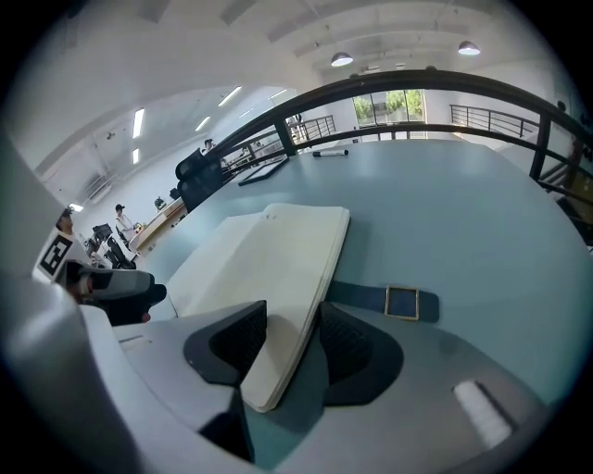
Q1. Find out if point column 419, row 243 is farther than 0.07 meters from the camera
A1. Yep

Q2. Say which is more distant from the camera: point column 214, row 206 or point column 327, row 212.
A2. Of the two, point column 214, row 206 and point column 327, row 212, the farther is point column 214, row 206.

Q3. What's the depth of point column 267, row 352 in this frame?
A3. From the lens, point column 267, row 352 is about 0.093 meters away.

